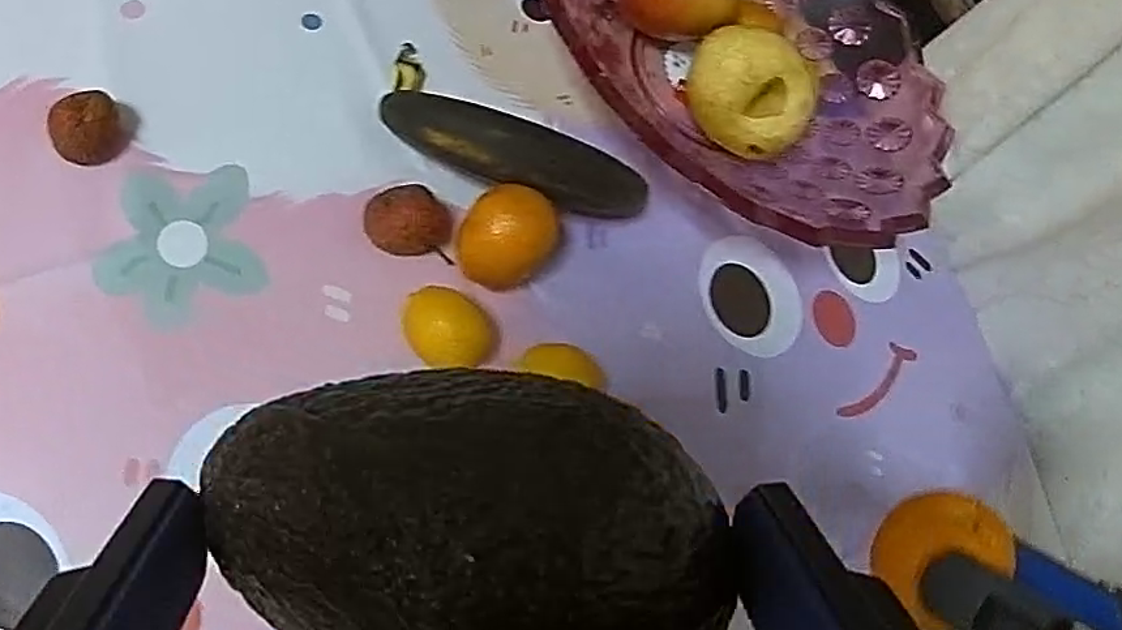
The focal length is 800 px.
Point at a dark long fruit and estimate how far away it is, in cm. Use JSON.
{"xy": [488, 144], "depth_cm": 33.0}
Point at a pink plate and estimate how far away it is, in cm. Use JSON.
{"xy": [857, 179], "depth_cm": 41.1}
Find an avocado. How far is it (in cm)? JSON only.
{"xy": [502, 555], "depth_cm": 9.2}
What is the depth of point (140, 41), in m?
0.35
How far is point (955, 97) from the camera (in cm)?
42.1
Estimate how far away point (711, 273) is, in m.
0.40
